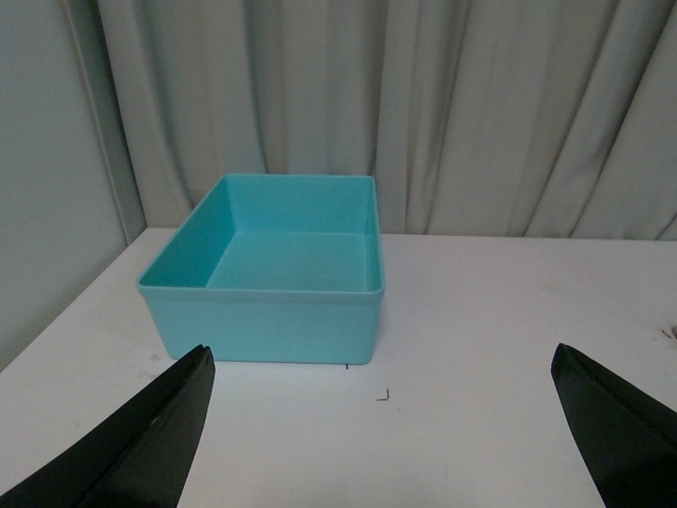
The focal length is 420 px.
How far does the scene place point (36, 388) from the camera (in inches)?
16.56

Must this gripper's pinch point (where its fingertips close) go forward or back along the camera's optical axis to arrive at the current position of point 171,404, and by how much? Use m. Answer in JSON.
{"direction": "back", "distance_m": 0.023}

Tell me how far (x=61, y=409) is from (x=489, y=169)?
0.59m

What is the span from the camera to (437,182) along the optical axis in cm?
62.9

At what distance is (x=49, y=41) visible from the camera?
483mm

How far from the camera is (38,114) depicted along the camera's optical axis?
0.48 metres

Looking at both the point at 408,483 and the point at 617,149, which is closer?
the point at 408,483

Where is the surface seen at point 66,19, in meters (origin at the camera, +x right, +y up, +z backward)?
(-0.329, 0.291, -0.506)

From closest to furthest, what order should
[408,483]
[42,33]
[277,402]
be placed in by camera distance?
[408,483]
[277,402]
[42,33]

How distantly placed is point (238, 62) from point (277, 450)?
1.511ft

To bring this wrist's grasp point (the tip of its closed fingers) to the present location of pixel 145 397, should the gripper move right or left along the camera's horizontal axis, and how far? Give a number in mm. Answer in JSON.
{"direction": "left", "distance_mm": 45}

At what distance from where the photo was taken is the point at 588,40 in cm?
52.3

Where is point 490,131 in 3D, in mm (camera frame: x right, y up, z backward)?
(210, 177, -581)

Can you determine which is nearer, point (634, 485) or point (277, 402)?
point (634, 485)

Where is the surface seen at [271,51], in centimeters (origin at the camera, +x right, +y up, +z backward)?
(-8.7, 27.3, -54.9)

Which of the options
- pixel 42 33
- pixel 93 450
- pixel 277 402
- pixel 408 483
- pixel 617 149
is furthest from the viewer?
pixel 617 149

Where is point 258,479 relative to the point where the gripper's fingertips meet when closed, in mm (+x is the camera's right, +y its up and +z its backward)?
(-73, -156, -237)

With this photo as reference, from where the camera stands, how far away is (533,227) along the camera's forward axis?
66.6 cm

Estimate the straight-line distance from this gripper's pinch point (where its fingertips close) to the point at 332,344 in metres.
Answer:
0.34

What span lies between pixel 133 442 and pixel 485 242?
2.272 feet

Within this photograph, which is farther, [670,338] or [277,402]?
[670,338]

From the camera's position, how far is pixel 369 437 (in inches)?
14.75

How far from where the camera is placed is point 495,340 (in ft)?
1.60

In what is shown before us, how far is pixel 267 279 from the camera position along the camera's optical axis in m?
0.58

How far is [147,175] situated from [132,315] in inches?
9.23

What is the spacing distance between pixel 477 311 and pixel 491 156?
22.6 cm

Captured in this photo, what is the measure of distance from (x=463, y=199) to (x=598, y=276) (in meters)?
0.22
